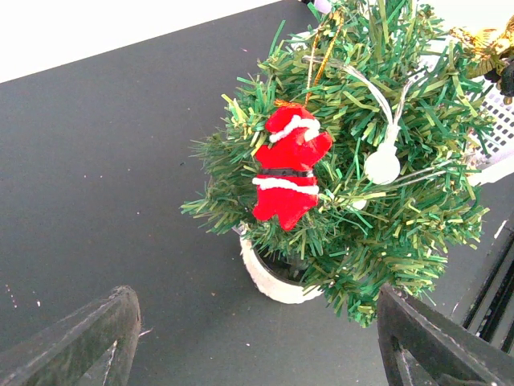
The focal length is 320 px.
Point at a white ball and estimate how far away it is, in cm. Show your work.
Position in the image: (382, 168)
Edges: (370, 180), (394, 154)
Size in pixels = √((394 − 370)² + (180 − 154)²) = 35 px
Actual size ≈ 1.5 cm
Depth = focal length × actual size ÷ size in pixels = 320 × 1.5 ÷ 35 = 13.7 cm
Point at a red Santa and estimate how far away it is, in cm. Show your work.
Position in the image: (287, 189)
Edges: (278, 215), (303, 107)
Size in pixels = √((303 − 278)² + (215 − 107)²) = 111 px
Actual size ≈ 5.1 cm
Depth = focal length × actual size ÷ size in pixels = 320 × 5.1 ÷ 111 = 14.7 cm
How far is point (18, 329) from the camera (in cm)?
29.9
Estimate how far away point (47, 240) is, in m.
0.355
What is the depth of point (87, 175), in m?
0.416
